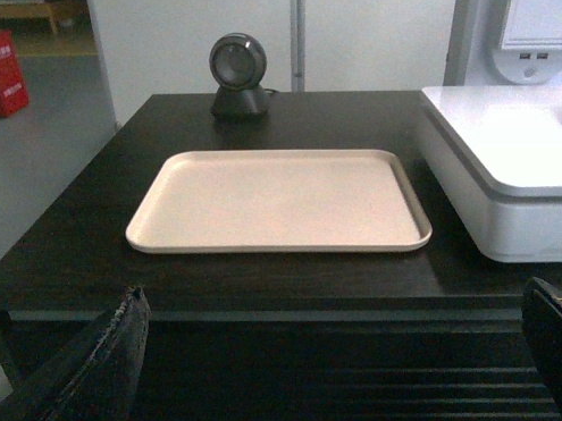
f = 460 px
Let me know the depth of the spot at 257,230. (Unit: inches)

I'd say 18.4 in.

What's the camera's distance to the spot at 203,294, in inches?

15.3 in or so.

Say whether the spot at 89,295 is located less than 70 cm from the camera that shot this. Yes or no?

Yes

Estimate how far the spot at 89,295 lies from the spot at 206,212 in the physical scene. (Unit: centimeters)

15.3 cm

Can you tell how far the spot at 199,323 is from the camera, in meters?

I'd say 0.399 m.

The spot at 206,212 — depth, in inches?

Approximately 19.8 in.

